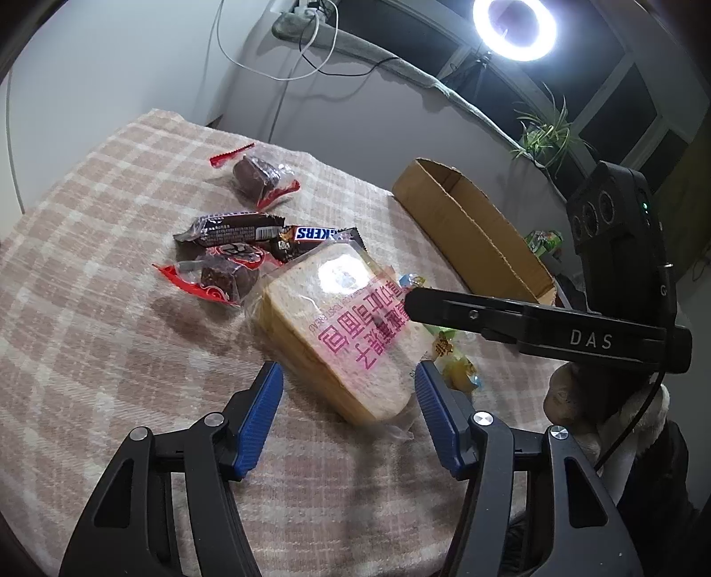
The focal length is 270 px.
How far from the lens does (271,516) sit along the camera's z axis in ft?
0.319

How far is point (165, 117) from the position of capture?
22.5 centimetres

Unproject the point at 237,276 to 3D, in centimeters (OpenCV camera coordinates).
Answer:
(-6.0, -1.0, 13.5)

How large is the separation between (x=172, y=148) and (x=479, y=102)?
830 mm

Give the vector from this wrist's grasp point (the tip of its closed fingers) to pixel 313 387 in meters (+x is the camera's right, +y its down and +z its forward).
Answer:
(-0.021, 0.017, 0.016)

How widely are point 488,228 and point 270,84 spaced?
0.605 metres

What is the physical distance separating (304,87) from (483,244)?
22.99 inches

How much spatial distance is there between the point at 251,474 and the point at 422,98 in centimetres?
77.0

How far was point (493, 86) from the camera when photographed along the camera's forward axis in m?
0.676

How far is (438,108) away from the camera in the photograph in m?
0.564

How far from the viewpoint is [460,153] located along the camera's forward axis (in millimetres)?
661

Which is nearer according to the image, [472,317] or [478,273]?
[472,317]

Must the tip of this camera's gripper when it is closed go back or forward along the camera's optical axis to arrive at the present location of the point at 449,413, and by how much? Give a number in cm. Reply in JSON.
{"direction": "back", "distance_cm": 5.3}

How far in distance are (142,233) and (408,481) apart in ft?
0.808

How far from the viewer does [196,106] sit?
38.2cm

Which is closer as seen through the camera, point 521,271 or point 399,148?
point 521,271

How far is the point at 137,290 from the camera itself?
0.128 m

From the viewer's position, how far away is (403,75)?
49.6cm

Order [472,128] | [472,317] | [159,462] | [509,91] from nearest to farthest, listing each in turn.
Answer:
[159,462], [472,317], [472,128], [509,91]

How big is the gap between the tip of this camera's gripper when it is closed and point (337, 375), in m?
0.008

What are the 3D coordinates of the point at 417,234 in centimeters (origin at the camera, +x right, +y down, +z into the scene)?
(8.3, -7.5, 32.5)

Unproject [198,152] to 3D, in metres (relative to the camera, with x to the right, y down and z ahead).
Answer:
(-0.159, -0.149, 0.225)

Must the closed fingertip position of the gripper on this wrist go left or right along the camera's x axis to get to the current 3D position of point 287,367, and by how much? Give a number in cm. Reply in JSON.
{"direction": "left", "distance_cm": 3.6}

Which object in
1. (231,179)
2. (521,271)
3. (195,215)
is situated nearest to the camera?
(195,215)

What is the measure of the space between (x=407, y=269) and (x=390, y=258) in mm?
21

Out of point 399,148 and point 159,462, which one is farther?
point 399,148

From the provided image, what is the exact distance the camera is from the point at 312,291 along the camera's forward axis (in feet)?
0.482
